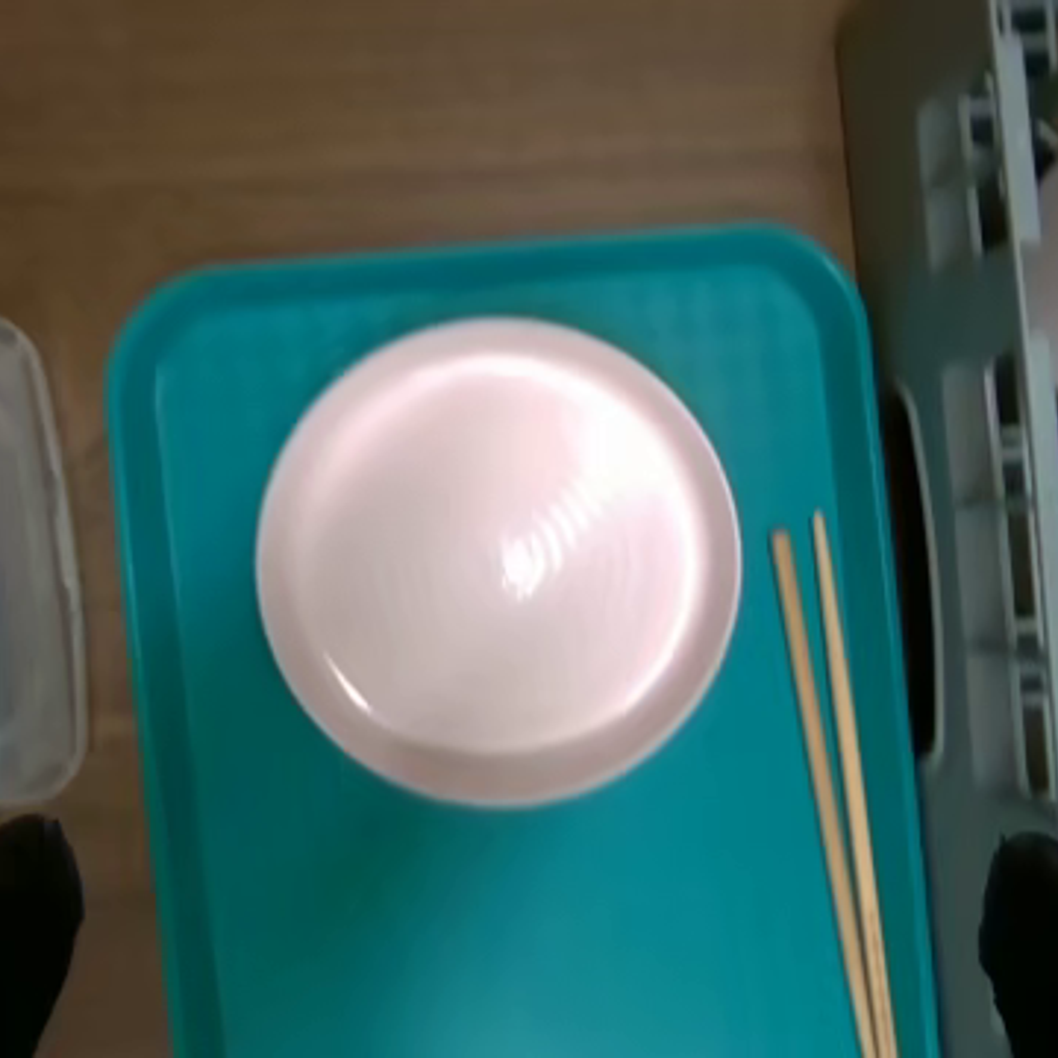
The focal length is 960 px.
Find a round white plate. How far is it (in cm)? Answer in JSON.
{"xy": [504, 539], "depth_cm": 38.5}
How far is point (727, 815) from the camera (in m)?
0.394
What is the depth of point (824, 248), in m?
0.403
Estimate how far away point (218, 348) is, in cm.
38.2
